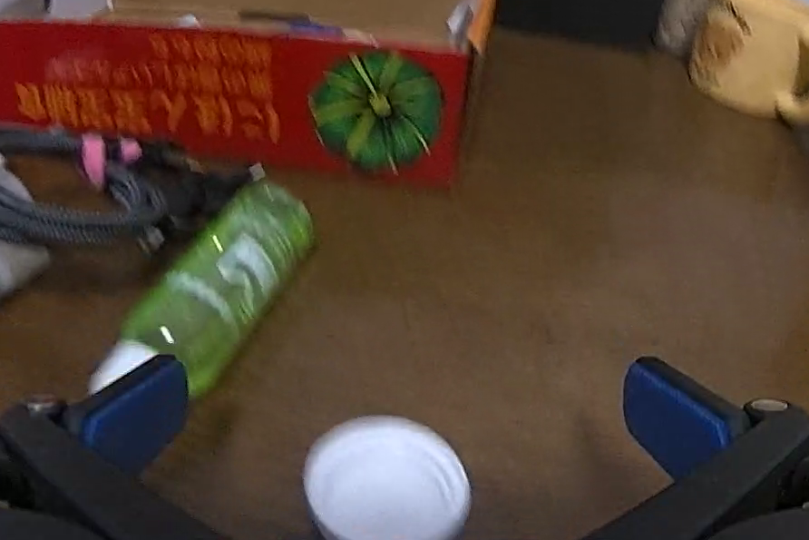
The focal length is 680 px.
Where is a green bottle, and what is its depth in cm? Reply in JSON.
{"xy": [227, 278], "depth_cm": 20.7}
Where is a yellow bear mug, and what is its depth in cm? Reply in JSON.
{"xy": [766, 56], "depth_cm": 41.3}
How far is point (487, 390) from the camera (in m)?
0.213
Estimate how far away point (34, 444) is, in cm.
7.2
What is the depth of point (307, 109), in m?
0.298
